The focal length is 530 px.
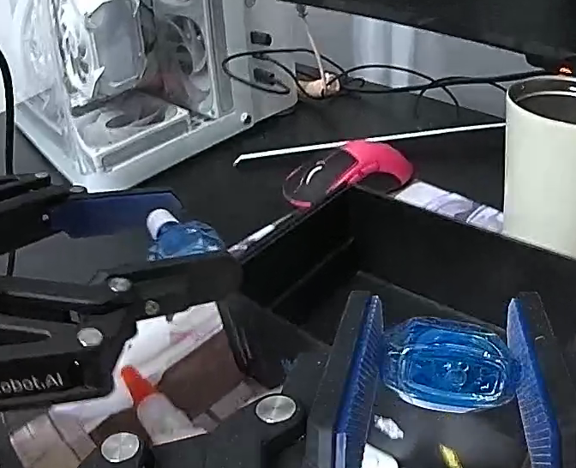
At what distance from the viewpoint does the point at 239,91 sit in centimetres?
56.0

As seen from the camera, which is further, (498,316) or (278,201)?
(278,201)

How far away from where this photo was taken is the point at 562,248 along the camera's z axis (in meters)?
0.299

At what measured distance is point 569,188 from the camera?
0.270m

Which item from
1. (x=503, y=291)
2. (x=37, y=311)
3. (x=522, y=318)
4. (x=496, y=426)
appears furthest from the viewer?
(x=503, y=291)

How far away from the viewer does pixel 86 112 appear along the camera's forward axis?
23.87 inches

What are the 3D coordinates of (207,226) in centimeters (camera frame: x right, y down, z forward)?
(-3.2, -0.2, 20.7)

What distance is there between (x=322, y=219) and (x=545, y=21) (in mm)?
201

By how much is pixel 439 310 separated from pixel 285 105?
371 millimetres

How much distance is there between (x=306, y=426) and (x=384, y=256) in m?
0.271

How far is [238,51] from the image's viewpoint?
537 millimetres

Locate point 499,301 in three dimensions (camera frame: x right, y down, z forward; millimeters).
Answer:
(124, 42, 294)

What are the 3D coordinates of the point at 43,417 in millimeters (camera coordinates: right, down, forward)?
(-163, 116, 297)

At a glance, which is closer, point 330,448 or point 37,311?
point 330,448

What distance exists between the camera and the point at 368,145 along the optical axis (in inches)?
17.41

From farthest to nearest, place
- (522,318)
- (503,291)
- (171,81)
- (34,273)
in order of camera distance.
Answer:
(171,81) > (34,273) > (503,291) > (522,318)

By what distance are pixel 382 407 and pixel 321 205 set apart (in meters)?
0.138

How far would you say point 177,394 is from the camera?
306 millimetres

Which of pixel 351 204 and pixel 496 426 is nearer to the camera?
pixel 496 426

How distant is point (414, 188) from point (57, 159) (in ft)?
1.325

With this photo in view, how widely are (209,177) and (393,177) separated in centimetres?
18.5

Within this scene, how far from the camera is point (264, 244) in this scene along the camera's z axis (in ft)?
0.969

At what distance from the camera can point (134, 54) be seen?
1.696 feet
